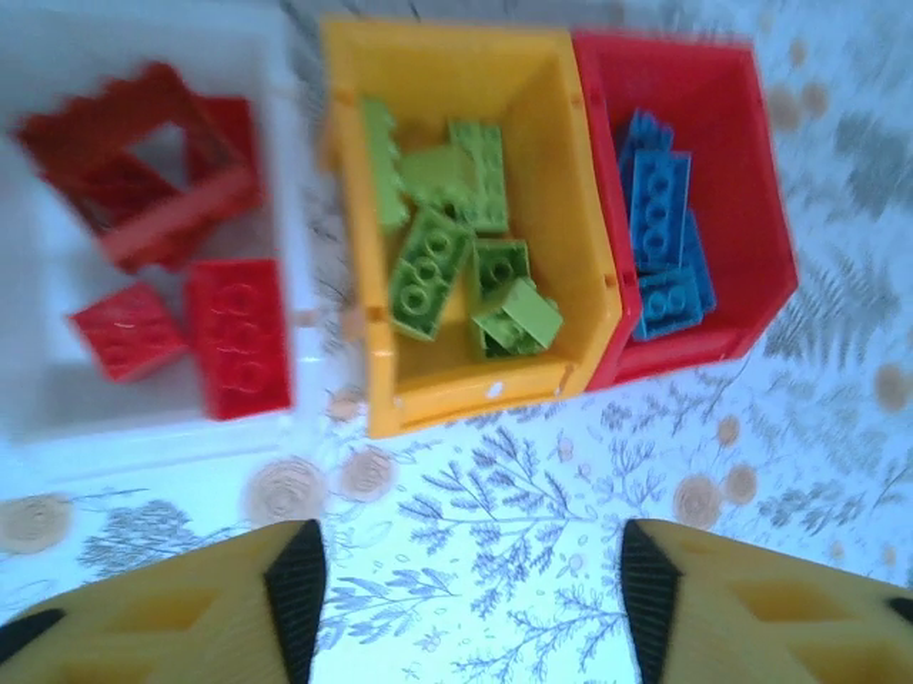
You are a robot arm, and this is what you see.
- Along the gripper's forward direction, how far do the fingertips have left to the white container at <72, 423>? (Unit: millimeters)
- roughly 112 mm
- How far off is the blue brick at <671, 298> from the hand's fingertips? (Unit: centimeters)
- roughly 26.4 cm
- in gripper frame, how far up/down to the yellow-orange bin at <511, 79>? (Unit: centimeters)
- 7.0 cm up
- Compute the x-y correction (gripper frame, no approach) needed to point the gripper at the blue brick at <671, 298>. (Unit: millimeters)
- 119 mm to the right, then 45 mm down
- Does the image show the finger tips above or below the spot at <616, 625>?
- above
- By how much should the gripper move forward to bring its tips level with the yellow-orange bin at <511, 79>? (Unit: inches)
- roughly 9.5 in
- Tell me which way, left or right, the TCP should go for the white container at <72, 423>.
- left
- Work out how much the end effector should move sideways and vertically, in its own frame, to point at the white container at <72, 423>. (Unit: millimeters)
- 156 mm to the left, then 52 mm down
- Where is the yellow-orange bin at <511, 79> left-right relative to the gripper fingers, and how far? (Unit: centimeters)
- 2.3 cm to the right
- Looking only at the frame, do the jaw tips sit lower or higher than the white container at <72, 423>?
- lower
